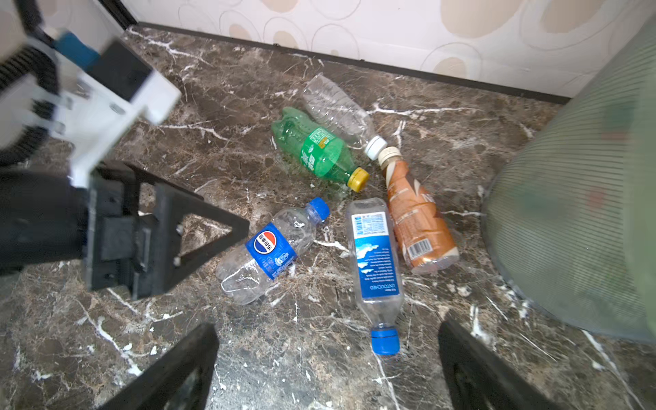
[INFO] the spot at (320, 211) camera range: 31.1 cm
[INFO] measured depth of the spot at (193, 361): 8.2 cm
[INFO] camera range to the spot at (198, 360): 8.5 cm
[INFO] the spot at (88, 205) depth value: 14.7 cm
[INFO] depth at the spot at (148, 344): 30.6 cm
